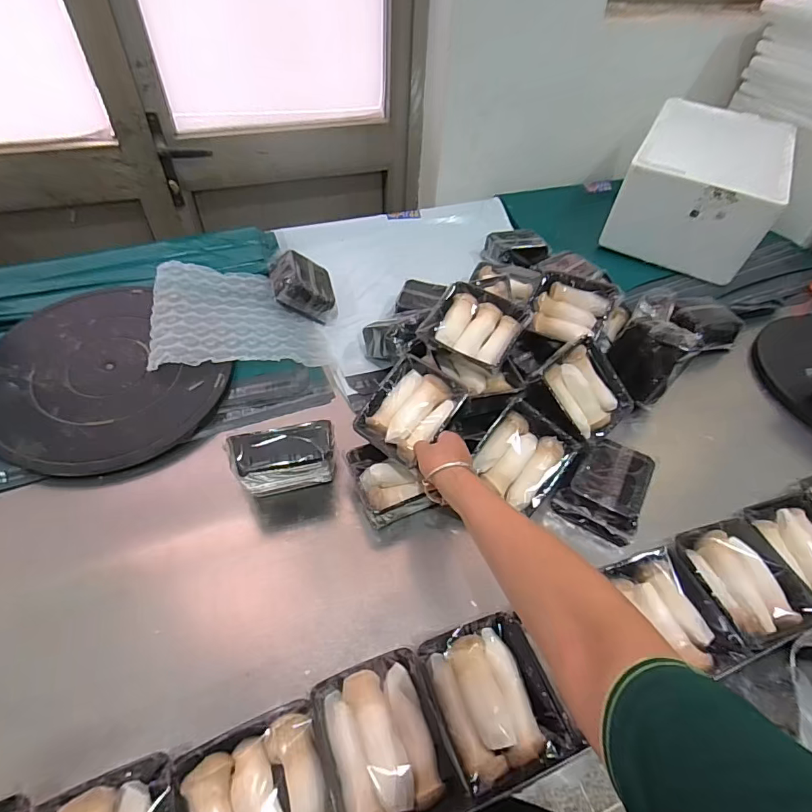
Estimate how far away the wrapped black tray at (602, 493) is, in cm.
69.5
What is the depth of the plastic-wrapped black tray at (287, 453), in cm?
66.5
